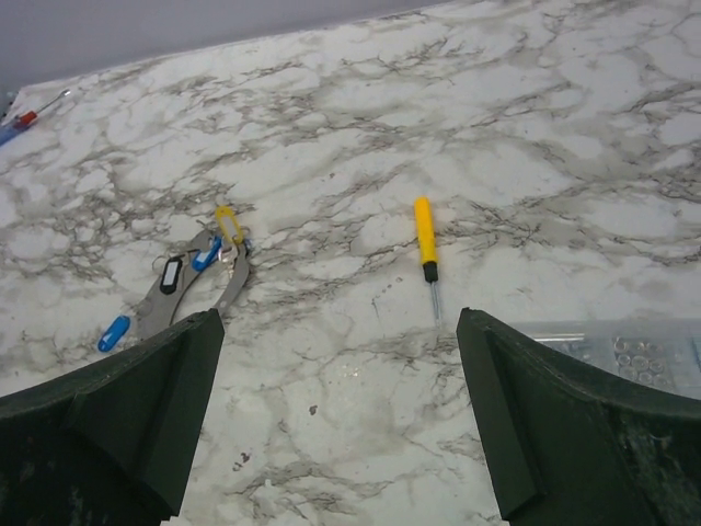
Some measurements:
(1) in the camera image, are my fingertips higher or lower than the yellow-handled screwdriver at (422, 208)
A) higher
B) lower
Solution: B
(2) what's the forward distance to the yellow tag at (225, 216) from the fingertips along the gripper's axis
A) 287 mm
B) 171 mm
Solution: A
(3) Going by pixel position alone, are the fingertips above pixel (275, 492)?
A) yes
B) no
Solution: A
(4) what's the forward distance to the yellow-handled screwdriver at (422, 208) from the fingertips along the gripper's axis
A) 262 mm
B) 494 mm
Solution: A
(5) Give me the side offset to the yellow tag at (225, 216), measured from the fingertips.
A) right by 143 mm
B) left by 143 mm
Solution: B
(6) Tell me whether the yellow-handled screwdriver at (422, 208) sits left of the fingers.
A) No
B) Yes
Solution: A
